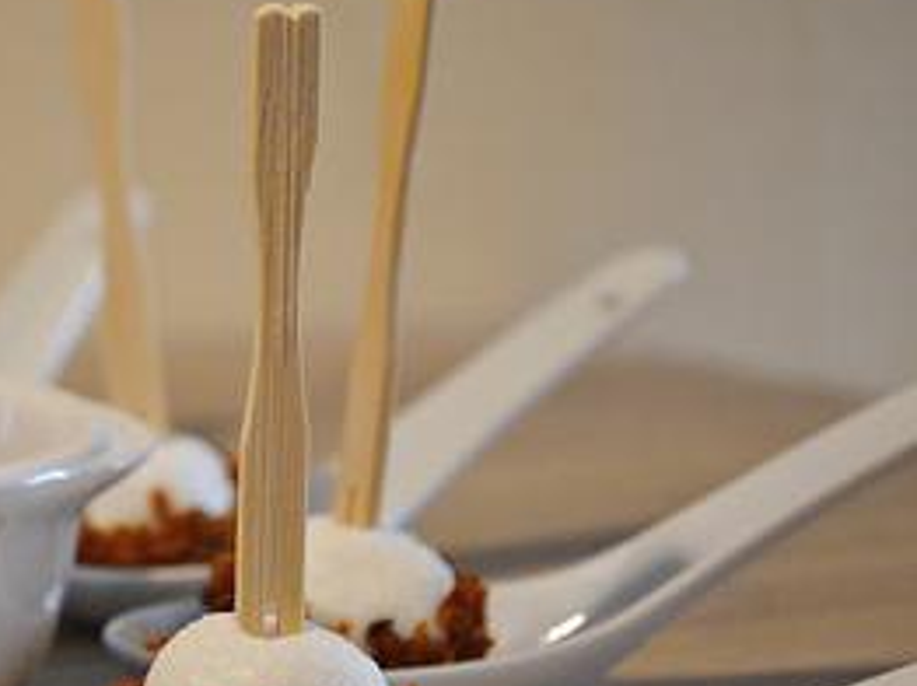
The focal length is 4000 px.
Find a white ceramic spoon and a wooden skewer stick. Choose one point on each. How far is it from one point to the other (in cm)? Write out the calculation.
White ceramic spoon: at (446, 414), depth ≈ 56.8 cm
Wooden skewer stick: at (278, 330), depth ≈ 40.7 cm
Difference across the image ≈ 3.2 cm
Depth difference = 56.8 - 40.7 = 16.1 cm
Total distance = sqrt(difference across the image^2 + depth difference^2) = sqrt(3.2^2 + 16.1^2) = 16.4 cm
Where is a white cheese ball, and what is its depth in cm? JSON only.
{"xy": [271, 684], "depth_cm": 40.6}
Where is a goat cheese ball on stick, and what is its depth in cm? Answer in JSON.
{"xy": [260, 652], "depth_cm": 40.9}
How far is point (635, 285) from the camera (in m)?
0.578
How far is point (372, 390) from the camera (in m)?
0.480
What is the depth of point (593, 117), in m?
0.775
